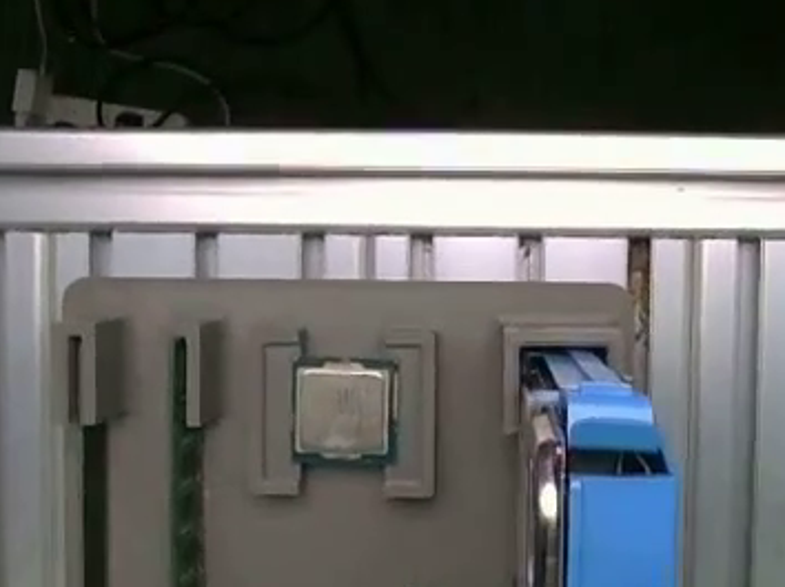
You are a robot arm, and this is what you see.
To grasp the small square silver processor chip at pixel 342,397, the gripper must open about 3.3 cm.
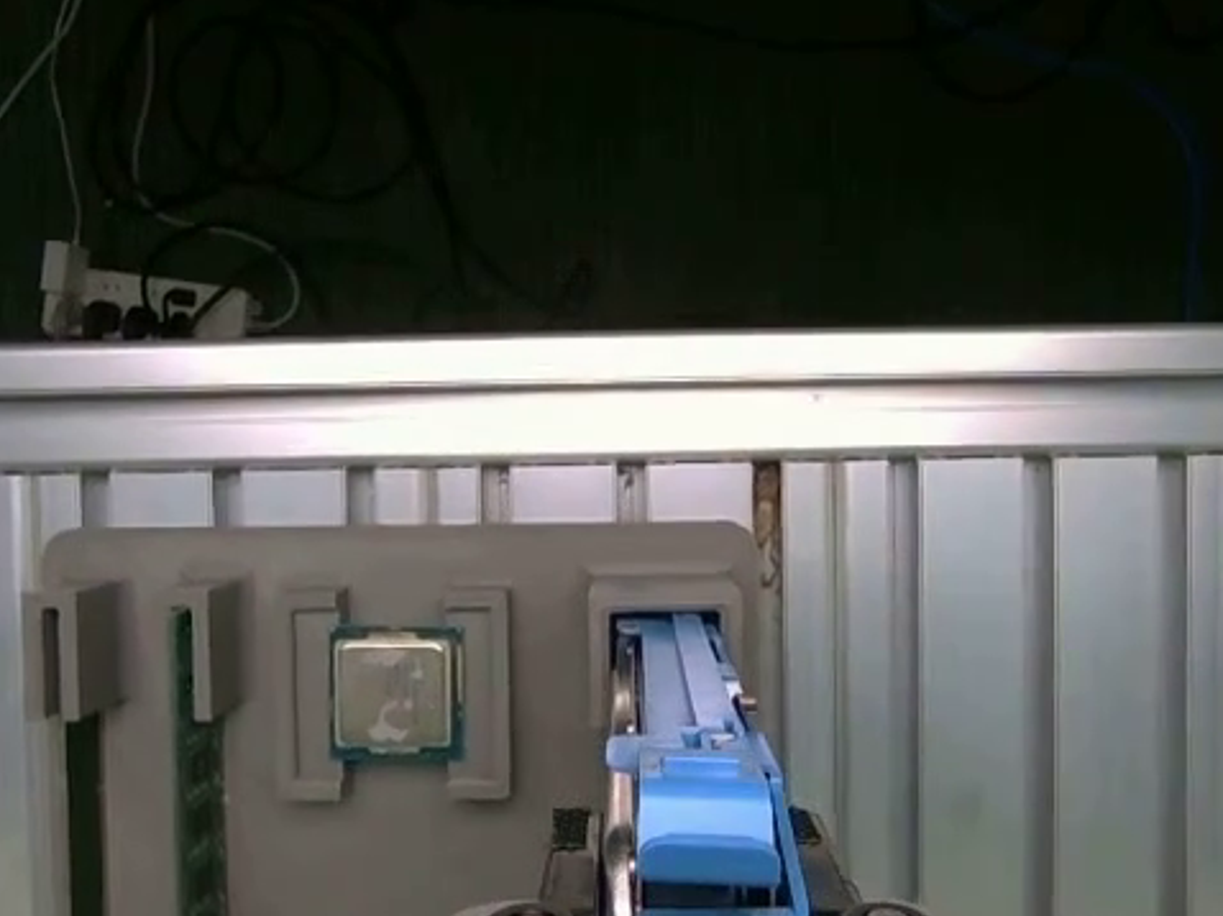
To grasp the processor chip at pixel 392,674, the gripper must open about 3.4 cm.
